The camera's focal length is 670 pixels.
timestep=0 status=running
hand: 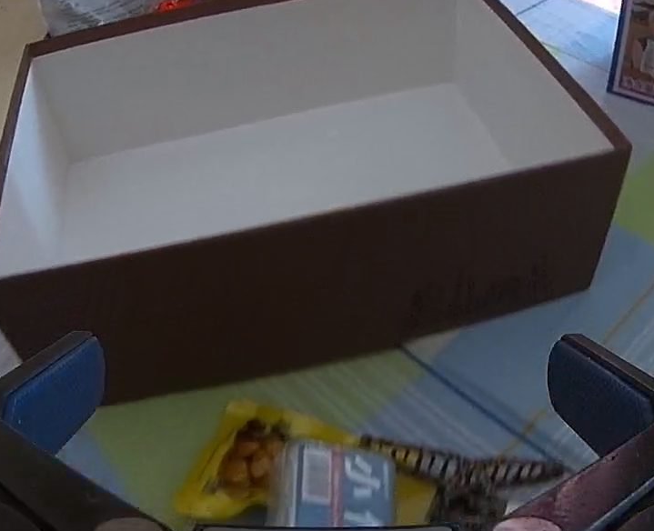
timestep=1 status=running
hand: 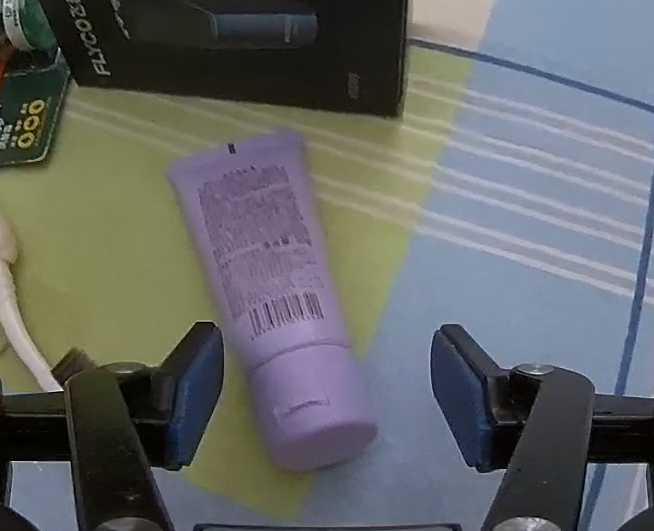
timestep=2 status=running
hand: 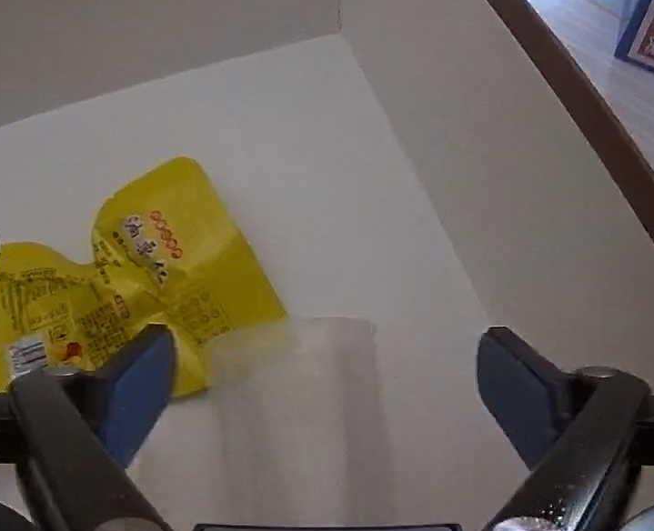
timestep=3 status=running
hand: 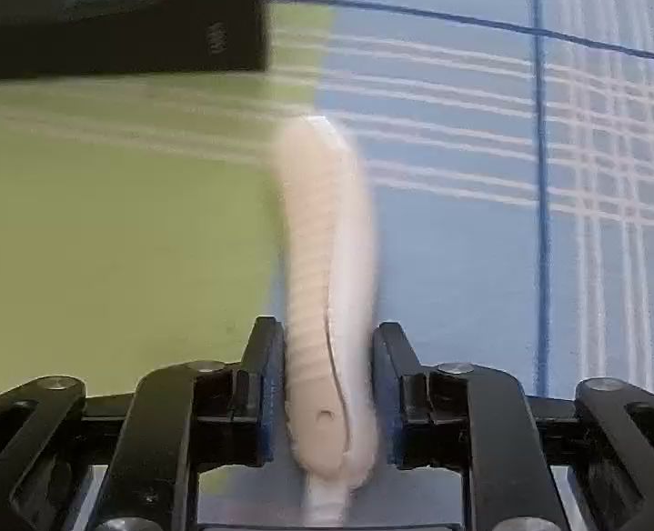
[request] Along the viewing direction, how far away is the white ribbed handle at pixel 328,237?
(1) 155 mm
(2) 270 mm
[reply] 1
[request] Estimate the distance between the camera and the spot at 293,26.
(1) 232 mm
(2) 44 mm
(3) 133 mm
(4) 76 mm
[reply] 1
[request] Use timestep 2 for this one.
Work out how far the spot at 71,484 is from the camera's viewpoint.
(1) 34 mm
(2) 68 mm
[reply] 2
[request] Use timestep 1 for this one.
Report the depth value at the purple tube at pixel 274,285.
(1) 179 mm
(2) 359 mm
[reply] 1
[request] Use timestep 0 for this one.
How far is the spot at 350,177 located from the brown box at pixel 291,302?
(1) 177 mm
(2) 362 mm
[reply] 1
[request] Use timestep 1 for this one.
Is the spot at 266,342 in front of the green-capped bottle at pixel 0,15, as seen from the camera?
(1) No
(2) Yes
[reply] 2
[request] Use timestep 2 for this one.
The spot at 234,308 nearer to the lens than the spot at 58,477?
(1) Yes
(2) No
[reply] 2
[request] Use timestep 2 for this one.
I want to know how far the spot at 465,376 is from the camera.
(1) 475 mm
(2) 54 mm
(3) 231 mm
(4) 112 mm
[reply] 3
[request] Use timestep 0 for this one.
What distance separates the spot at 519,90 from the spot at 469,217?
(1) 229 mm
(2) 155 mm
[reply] 2
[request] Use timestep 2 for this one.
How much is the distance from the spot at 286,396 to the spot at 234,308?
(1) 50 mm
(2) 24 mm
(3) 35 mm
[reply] 3
